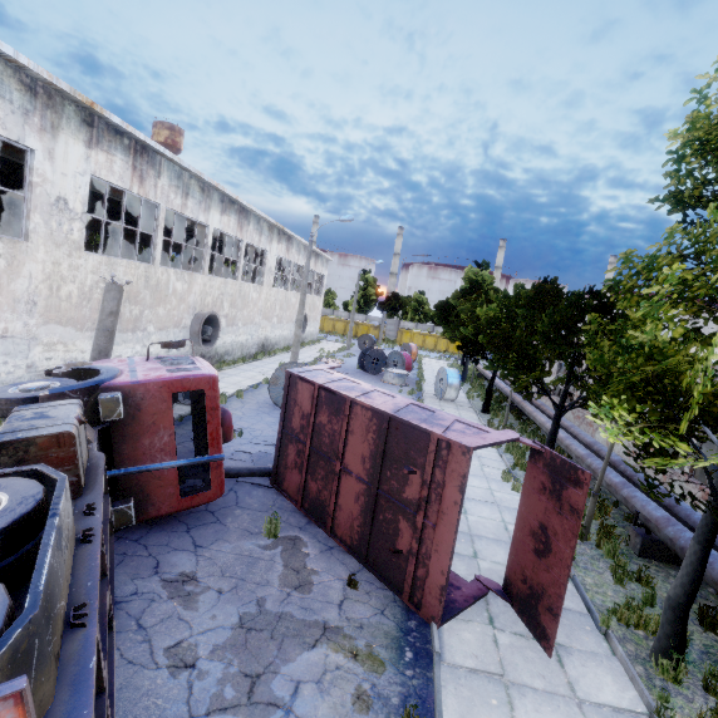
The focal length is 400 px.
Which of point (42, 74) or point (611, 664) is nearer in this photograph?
point (611, 664)

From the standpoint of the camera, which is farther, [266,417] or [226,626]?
[266,417]

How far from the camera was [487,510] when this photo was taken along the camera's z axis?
11.3m

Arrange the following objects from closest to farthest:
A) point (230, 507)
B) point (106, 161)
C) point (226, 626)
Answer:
1. point (226, 626)
2. point (230, 507)
3. point (106, 161)

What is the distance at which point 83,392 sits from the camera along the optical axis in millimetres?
6925

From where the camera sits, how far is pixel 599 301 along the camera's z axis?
1092 centimetres

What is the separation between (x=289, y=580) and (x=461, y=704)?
325 cm

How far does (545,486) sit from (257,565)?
5368 mm

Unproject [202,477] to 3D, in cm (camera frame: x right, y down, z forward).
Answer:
(-372, 281, 965)

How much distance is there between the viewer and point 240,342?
27332 millimetres

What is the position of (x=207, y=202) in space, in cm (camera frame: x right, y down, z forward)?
(-779, -806, 2040)

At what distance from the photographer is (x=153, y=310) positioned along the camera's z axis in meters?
17.9

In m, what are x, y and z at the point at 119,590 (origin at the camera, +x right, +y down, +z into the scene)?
(-3.80, 3.67, 6.52)

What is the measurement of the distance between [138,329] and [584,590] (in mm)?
17549

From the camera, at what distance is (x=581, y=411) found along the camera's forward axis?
876 inches

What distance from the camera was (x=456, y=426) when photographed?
7.51 meters

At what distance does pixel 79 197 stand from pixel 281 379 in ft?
31.6

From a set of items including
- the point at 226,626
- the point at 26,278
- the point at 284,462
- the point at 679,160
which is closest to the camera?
the point at 226,626

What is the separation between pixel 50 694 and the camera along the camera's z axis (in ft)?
8.76

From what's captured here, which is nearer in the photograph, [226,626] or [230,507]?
[226,626]

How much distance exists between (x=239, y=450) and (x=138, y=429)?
5145 millimetres

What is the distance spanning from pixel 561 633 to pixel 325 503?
4.89 metres

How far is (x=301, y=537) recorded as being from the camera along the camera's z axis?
868 centimetres
